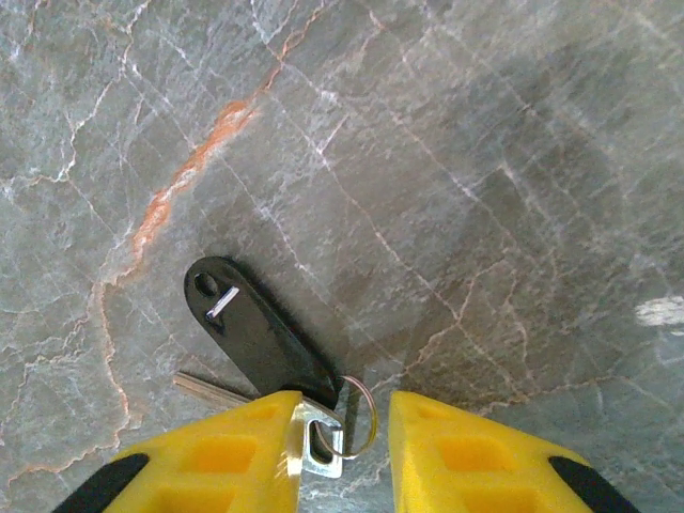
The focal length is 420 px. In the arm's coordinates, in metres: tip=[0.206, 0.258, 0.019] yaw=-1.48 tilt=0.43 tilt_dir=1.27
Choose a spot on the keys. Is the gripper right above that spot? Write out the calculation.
Keys: pixel (321, 438)
Spot straight below the gripper: (355, 399)
Error right in the picture ~ -0.008 m
Error up in the picture ~ -0.012 m
Picture right, in the arm's axes = (cos(yaw), sin(yaw)) = (cos(-1.48), sin(-1.48)) = (0.091, -0.996)
Picture up, in the arm's axes = (-sin(yaw), cos(yaw)) = (0.996, 0.091)
Move = error right * picture right + error up * picture up = -0.008 * (0.091, -0.996) + (-0.012) * (0.996, 0.091) = (-0.013, 0.007) m
New position = tip + move = (0.206, 0.258) + (-0.013, 0.007) = (0.193, 0.265) m
Distance to move = sqrt((-0.013)**2 + 0.007**2) = 0.015 m
Lined up (within 0.02 m)? 0.015 < 0.02, so yes
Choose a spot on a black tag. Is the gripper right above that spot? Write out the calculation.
Black tag: pixel (257, 326)
Spot straight below the gripper: (355, 399)
Error right in the picture ~ -0.024 m
Error up in the picture ~ 0.015 m
Picture right, in the arm's axes = (cos(yaw), sin(yaw)) = (cos(-1.48), sin(-1.48)) = (0.091, -0.996)
Picture up, in the arm's axes = (-sin(yaw), cos(yaw)) = (0.996, 0.091)
Move = error right * picture right + error up * picture up = -0.024 * (0.091, -0.996) + 0.015 * (0.996, 0.091) = (0.013, 0.025) m
New position = tip + move = (0.206, 0.258) + (0.013, 0.025) = (0.219, 0.283) m
Distance to move = sqrt(0.013**2 + 0.025**2) = 0.028 m
Lined up (within 0.02 m)? 0.028 >= 0.02, so no
